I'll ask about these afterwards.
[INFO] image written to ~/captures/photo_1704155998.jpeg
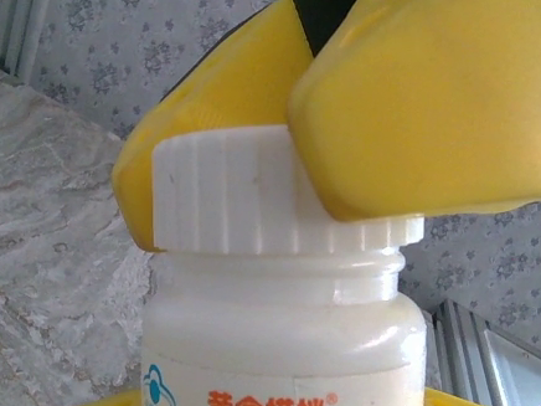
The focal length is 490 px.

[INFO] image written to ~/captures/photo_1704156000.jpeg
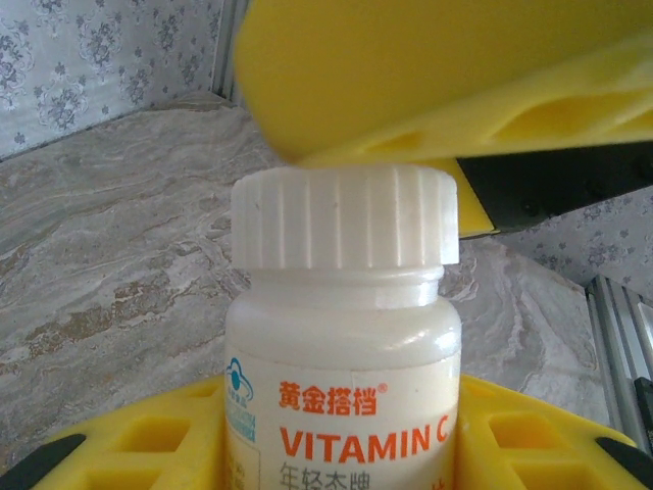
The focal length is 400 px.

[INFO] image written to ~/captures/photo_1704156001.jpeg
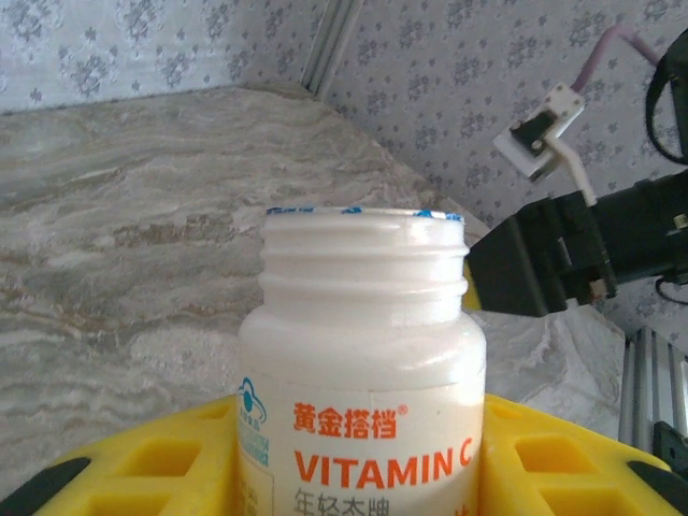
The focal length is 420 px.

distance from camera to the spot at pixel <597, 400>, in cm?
50.3 cm
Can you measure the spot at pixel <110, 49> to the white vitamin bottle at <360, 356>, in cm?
55.7 cm
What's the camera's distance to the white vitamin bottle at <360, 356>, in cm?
6.0 cm
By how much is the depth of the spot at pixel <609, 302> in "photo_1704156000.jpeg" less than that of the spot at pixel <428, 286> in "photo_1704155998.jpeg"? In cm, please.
12.6 cm
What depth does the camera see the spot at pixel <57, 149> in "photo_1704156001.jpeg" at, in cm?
42.4 cm
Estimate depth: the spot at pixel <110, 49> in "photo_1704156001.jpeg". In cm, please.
47.5 cm
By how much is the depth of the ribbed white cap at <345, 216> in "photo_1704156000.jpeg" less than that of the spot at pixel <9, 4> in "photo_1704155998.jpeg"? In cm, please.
58.6 cm
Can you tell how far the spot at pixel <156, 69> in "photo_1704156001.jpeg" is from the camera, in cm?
53.9 cm
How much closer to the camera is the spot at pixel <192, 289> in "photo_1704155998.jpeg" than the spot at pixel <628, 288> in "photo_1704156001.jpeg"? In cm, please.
61.4 cm
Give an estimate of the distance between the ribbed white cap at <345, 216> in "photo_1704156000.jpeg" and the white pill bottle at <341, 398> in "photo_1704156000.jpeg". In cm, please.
2.6 cm
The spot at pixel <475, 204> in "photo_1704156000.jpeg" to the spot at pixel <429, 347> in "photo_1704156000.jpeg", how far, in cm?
7.0 cm
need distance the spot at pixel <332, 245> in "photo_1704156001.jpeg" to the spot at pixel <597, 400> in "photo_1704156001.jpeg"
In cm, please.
56.0 cm
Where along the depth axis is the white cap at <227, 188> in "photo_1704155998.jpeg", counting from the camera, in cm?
6.0 cm
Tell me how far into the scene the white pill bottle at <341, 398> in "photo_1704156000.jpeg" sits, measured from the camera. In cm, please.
5.8 cm
